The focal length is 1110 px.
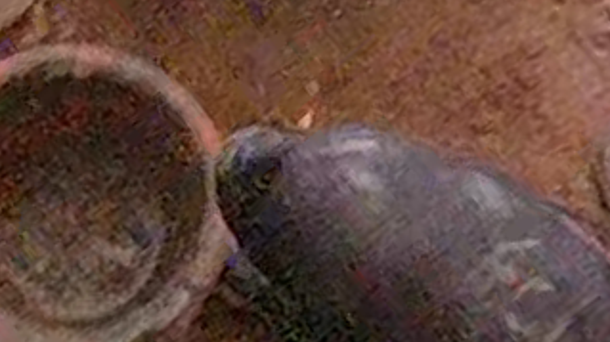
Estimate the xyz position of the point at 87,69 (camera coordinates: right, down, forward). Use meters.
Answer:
(-0.192, -0.090, 0.967)

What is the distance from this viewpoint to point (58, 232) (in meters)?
1.09

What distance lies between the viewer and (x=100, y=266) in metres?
1.11

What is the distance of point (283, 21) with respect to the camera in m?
1.21

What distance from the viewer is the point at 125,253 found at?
1.13 metres

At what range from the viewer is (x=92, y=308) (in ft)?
3.60

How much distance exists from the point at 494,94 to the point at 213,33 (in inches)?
12.00

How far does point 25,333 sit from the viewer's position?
3.404 feet

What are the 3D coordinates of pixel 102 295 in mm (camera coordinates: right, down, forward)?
(-203, 125, 1105)

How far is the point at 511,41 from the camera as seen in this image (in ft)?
3.94

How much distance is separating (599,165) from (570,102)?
0.237 feet

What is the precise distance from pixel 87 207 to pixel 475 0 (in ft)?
1.52

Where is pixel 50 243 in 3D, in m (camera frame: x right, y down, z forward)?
(-0.252, 0.072, 1.084)

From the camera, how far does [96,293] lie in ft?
3.62

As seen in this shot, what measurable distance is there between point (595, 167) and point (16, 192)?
0.58 metres

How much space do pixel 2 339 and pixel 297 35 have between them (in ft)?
1.48

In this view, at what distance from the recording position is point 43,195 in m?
1.09

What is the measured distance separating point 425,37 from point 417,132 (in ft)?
0.33
